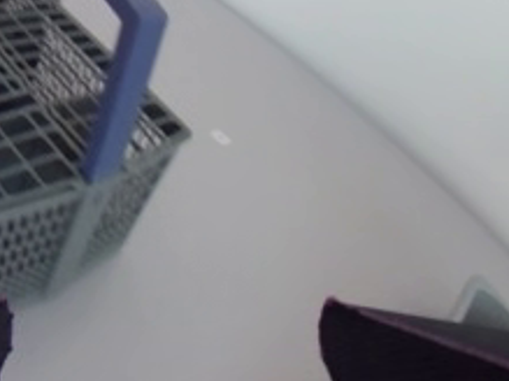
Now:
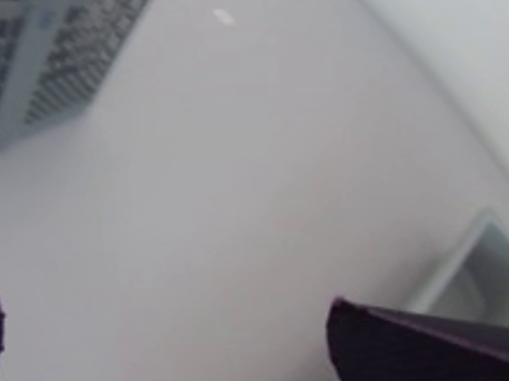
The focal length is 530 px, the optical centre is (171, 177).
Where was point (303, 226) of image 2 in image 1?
[316, 322]
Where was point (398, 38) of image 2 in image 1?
[378, 123]
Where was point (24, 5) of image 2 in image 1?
[80, 192]
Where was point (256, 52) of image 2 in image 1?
[255, 167]
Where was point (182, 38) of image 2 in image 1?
[189, 166]
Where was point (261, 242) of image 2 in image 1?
[283, 343]
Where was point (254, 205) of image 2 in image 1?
[273, 311]
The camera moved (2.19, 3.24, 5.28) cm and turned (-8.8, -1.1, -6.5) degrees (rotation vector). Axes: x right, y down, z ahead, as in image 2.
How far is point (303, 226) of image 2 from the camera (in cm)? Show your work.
Match in image 1: (316, 322)
Lens distortion: too large to triangulate
Estimated depth: about 36.4 cm
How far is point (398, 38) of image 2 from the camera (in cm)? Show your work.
Match in image 1: (378, 123)
Lens distortion: too large to triangulate
Estimated depth: about 62.4 cm
